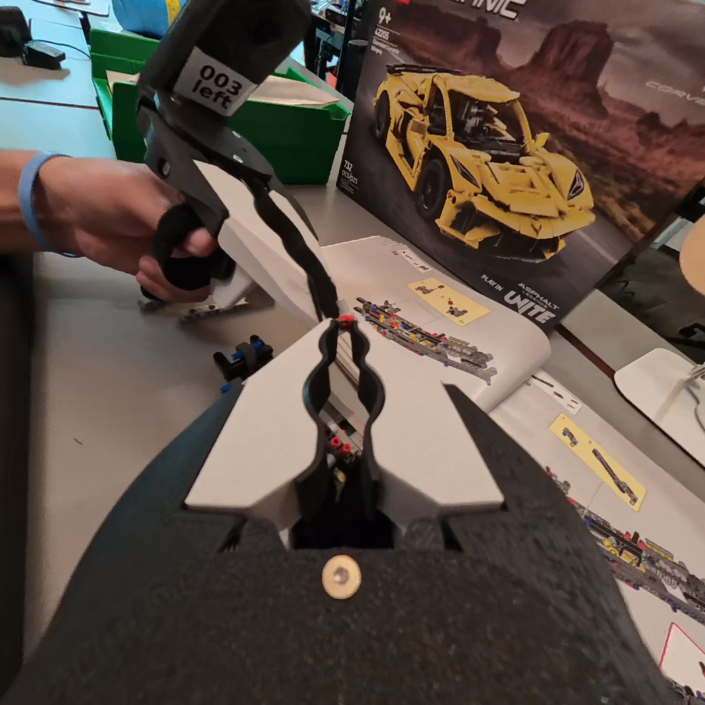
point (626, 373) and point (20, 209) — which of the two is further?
point (626, 373)

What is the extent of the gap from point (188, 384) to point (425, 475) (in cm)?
21.6

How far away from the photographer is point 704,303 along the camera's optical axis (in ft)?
7.582

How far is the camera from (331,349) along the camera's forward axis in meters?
0.128

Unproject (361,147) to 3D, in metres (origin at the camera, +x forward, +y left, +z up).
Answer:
(0.458, -0.012, 0.290)

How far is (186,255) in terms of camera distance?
17.9 centimetres

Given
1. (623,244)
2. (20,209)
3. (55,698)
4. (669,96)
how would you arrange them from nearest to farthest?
(55,698) < (20,209) < (669,96) < (623,244)

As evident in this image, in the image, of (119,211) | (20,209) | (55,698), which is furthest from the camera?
(20,209)

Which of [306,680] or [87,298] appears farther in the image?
[87,298]

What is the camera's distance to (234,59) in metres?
0.175

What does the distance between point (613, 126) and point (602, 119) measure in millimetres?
11

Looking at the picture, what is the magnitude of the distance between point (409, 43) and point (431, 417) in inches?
18.19

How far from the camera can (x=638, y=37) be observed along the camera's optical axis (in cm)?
25.0

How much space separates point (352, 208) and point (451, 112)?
0.577ft

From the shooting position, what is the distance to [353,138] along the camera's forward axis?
0.462 metres

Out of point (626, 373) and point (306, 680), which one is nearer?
point (306, 680)

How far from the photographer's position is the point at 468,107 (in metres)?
0.347

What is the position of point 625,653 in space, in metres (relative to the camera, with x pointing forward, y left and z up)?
(0.045, -0.038, -0.042)

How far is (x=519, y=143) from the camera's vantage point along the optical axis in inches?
12.86

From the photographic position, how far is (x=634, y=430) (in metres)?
0.319

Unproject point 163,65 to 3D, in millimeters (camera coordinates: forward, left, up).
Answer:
(175, 103, 156)

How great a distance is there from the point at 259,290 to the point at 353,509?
0.153 meters
